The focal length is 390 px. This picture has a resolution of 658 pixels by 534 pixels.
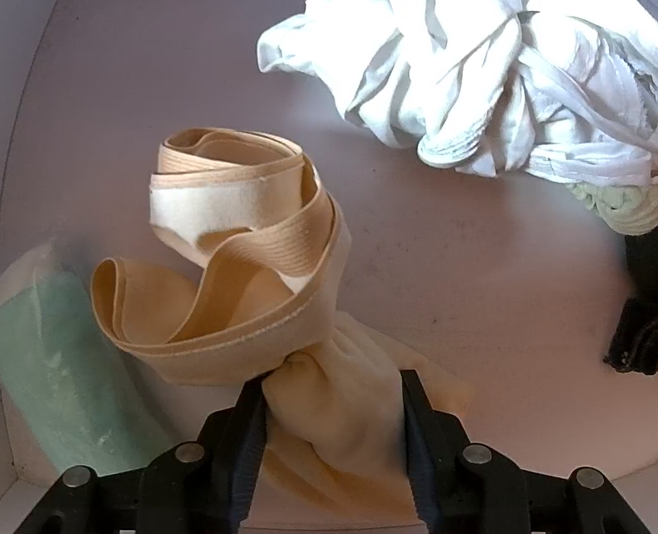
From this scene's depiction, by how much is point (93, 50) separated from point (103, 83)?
0.02 m

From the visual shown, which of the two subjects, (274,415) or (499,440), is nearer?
(274,415)

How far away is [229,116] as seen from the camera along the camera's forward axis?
133 millimetres

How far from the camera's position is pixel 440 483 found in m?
0.06

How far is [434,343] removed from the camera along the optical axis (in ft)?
0.49

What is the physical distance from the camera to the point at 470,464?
0.06m

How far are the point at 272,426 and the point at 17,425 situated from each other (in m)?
0.14

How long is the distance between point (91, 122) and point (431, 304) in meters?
0.15

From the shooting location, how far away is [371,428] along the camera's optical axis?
8.8cm

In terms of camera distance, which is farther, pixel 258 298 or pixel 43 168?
pixel 43 168

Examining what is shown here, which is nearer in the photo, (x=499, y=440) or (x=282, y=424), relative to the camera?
(x=282, y=424)

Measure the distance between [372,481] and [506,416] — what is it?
0.10m

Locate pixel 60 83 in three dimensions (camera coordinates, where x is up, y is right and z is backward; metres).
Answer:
(0.078, -0.113, -0.120)

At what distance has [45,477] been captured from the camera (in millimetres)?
126

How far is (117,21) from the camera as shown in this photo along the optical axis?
122 mm

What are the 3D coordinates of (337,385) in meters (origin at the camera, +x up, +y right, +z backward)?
(-0.028, 0.002, -0.089)

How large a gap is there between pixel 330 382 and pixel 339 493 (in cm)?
3.5

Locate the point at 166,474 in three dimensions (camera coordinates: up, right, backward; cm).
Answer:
(-3.9, -3.0, -6.0)

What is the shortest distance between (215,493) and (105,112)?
0.456 feet

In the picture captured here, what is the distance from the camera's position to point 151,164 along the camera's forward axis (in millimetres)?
131

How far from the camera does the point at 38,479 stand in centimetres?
12.5
